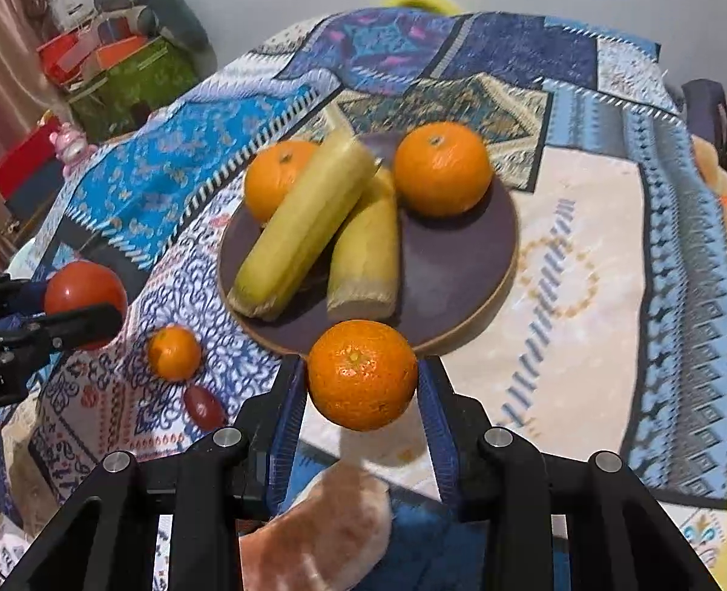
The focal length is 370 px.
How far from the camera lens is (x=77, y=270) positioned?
0.149 m

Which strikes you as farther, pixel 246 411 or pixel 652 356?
pixel 652 356

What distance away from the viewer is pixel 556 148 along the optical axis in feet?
0.926

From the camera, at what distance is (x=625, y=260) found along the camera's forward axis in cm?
19.9

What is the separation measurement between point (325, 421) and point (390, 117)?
0.991ft

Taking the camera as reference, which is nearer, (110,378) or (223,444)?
(223,444)

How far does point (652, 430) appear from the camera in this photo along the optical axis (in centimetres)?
14.3

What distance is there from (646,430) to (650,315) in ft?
0.231

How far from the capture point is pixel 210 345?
216 mm

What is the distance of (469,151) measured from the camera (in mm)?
204

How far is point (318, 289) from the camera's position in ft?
0.718

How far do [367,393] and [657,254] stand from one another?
0.223 m

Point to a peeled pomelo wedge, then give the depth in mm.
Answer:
(321, 536), 129 mm

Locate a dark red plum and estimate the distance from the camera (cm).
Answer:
(204,404), 17.8 cm

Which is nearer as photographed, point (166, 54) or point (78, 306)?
point (78, 306)

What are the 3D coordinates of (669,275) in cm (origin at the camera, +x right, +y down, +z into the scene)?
(19.8, -1.0, 18.3)

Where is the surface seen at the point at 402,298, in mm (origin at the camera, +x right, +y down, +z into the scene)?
(21, 2, 208)

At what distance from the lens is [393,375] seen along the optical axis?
4.29 inches

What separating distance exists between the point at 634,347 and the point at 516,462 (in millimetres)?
156
